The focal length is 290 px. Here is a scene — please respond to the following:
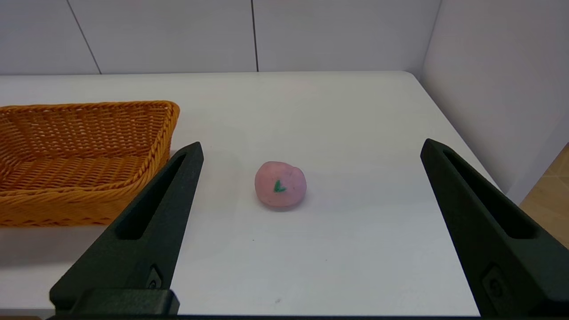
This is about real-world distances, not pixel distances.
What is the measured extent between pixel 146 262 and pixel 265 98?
504 millimetres

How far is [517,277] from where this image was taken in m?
0.07

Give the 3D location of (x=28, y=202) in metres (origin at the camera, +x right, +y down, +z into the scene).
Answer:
(-0.252, 0.041, 0.280)

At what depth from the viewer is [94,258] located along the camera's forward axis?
0.227ft

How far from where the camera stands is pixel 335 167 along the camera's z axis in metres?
0.40

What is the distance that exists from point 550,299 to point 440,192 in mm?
50

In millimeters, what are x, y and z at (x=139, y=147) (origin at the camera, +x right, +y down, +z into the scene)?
(-217, -19, 426)

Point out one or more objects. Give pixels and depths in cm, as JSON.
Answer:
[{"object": "peach", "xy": [280, 184], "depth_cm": 31.0}]

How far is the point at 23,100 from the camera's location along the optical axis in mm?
600

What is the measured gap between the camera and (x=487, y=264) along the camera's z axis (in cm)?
8.1

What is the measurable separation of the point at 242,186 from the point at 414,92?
1.277 feet

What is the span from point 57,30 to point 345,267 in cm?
74.1

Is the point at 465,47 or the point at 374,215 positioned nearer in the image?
the point at 374,215

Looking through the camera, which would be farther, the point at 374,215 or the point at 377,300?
the point at 374,215

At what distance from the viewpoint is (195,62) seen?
643mm

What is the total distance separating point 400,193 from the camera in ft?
1.17

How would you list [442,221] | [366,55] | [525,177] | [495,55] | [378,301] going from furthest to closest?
[366,55]
[495,55]
[525,177]
[442,221]
[378,301]

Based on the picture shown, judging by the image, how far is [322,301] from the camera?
10.24 inches
